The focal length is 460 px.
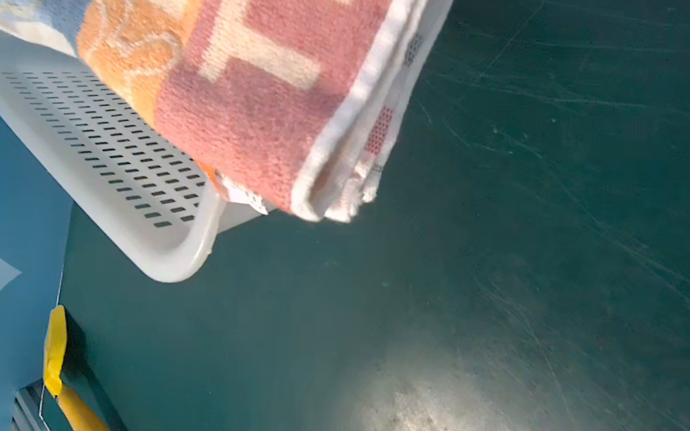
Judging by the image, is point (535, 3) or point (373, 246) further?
point (373, 246)

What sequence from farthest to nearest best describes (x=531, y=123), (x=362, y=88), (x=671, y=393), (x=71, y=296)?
(x=71, y=296) → (x=531, y=123) → (x=671, y=393) → (x=362, y=88)

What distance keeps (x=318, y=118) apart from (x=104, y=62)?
100 mm

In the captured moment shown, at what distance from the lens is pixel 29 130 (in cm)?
29.9

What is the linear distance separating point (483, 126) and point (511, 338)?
0.322 ft

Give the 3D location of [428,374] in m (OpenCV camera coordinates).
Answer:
(0.046, 0.081, 0.246)

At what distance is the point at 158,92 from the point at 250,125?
0.146 ft

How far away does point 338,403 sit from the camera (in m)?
0.28

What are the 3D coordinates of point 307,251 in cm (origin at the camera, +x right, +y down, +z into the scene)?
(-2.3, 2.2, 30.1)

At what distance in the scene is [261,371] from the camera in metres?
0.33

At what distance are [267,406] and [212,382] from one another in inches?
2.48

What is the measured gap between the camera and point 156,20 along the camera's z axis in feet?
0.61

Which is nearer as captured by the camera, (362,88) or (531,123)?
(362,88)

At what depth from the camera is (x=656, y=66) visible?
185 mm

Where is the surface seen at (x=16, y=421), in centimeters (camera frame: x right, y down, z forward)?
(-43.3, 25.6, 61.7)

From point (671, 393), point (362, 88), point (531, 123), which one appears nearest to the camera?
point (362, 88)

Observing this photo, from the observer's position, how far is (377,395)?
0.27m

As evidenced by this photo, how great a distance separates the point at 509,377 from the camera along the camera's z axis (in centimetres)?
21.9

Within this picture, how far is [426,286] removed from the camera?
0.812ft

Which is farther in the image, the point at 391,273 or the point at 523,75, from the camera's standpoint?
the point at 391,273

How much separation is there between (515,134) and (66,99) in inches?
12.37

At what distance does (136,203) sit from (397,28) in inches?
6.81

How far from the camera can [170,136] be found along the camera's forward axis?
179 mm
